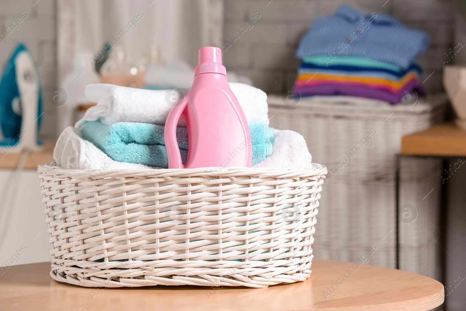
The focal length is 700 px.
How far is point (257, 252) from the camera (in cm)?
114.5
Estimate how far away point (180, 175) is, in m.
1.100
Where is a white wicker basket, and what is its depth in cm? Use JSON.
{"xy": [182, 225], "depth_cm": 111.2}
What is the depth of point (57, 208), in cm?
118.1
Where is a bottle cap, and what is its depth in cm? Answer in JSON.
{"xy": [210, 61], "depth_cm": 119.0}
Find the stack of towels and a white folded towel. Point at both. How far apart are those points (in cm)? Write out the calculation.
Stack of towels: pixel (145, 128), depth ~ 120.4 cm
White folded towel: pixel (98, 160), depth ~ 117.6 cm
Difference across the image ~ 9.3 cm
Depth difference = 120.4 - 117.6 = 2.8 cm
Distance = sqrt(difference across the image**2 + depth difference**2) = sqrt(9.3**2 + 2.8**2) = 9.7 cm
